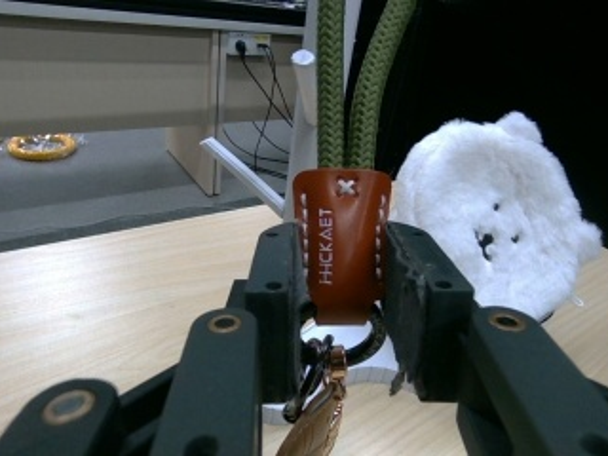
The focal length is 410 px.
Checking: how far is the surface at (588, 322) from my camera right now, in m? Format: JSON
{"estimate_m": 0.383}
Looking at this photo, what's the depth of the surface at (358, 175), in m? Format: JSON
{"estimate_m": 0.101}
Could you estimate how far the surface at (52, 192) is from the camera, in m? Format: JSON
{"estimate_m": 1.586}
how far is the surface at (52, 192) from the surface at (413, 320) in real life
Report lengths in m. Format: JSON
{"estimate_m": 1.806}
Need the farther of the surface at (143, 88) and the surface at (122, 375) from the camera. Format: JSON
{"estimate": "surface at (143, 88)"}
